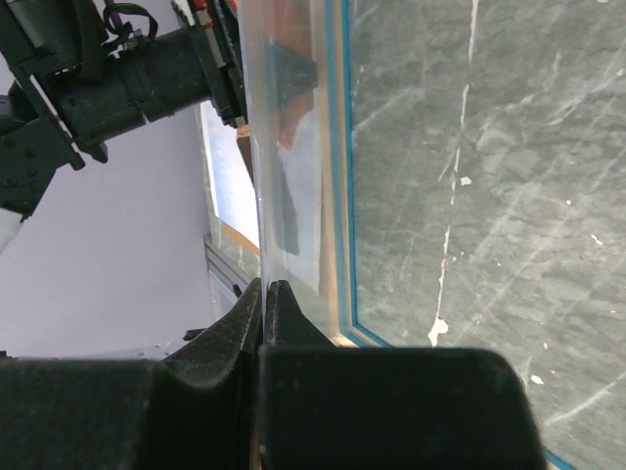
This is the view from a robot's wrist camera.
Q1. Point (613,287) to point (193,444), how far (m)? Leave out the unit.
A1. 0.262

Q2. Give me the direct distance from point (447,196) to point (440,331). (Unit: m) Leave out the unit.
A2. 0.116

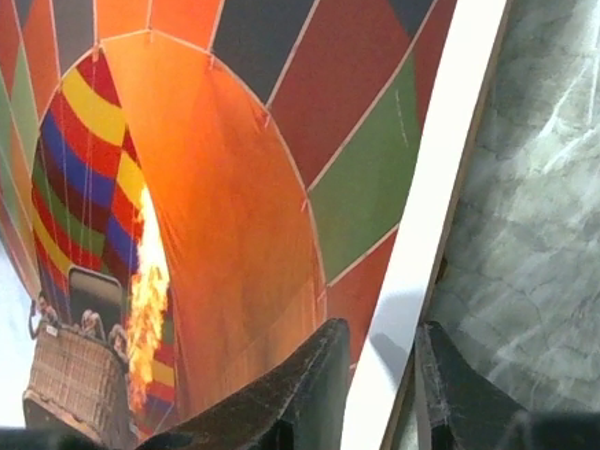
Q3. Point (73,44) to point (545,51), how far (m)? Leave out the unit.
A3. 0.202

Q4. Give me the direct distance from point (385,199) to point (253,361). (Unit: m) Leave out the unit.
A4. 0.073

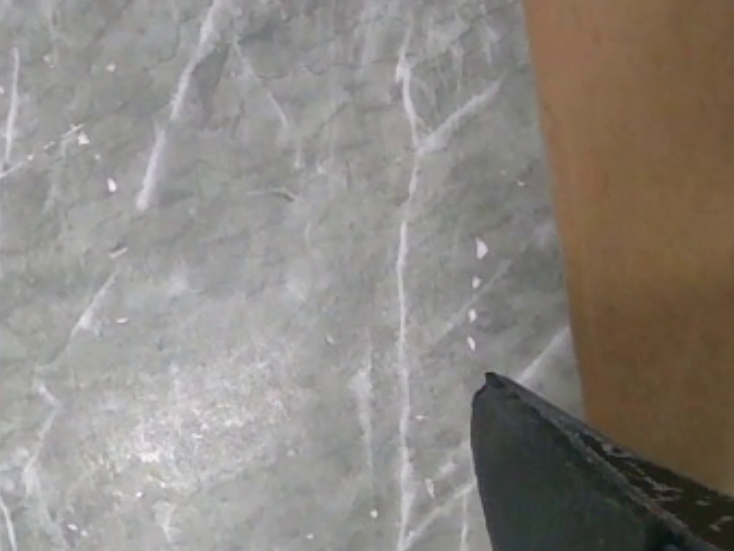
Q5. Point (382,249) to point (665,545), how far (m)? Leave out the unit.
A5. 0.203

Q6. Give me the direct distance from point (356,199) to point (301,16). (Unit: m) Leave out the unit.
A6. 0.055

